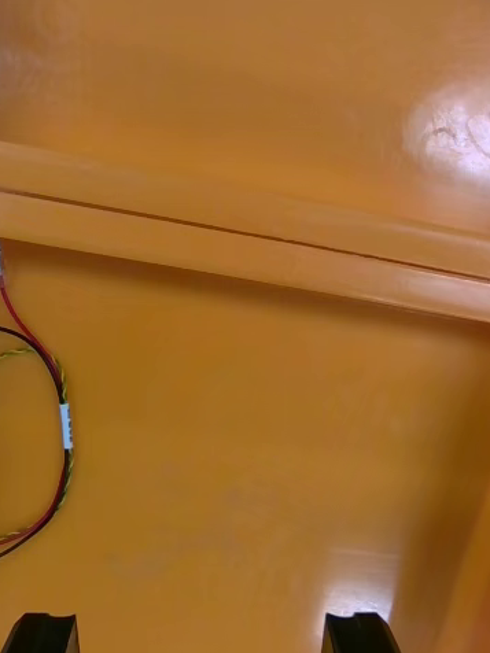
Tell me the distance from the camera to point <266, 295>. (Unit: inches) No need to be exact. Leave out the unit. 10
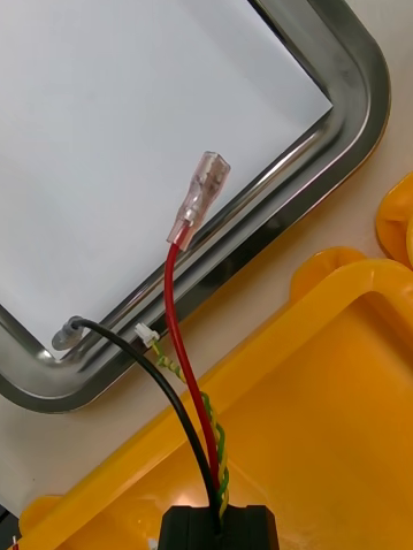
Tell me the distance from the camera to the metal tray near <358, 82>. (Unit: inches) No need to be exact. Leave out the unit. 8
